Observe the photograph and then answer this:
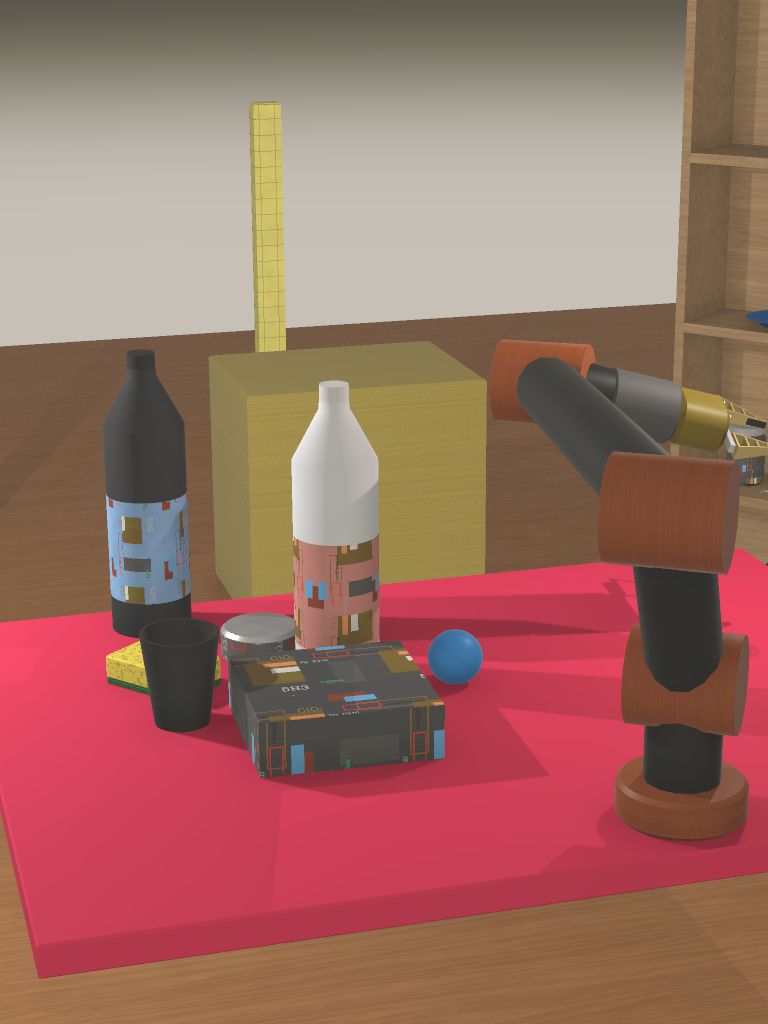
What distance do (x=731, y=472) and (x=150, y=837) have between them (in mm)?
597

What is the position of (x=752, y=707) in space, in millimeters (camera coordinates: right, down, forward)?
(368, 195, 1991)

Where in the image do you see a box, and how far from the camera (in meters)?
(335, 708), 1.852 meters

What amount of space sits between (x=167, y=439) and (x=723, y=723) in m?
0.73

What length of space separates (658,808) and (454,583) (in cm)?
68.9

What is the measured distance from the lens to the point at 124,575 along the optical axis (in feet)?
7.12

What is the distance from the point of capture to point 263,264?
14.964ft

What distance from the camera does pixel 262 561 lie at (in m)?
3.89

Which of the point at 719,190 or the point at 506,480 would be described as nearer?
the point at 719,190

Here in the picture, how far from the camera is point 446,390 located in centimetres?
389.4

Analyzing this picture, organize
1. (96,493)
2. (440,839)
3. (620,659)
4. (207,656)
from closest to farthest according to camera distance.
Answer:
(440,839) → (207,656) → (620,659) → (96,493)

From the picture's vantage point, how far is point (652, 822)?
171.2 cm

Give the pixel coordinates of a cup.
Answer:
(180, 671)

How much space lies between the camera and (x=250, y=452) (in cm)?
382.0

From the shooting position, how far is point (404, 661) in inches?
77.35

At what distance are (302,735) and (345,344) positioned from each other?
184.24 inches

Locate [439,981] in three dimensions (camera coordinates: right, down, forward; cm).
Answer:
(7.4, 62.9, 267.0)

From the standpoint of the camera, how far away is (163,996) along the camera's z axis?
2.64 meters

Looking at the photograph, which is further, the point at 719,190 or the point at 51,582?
the point at 51,582
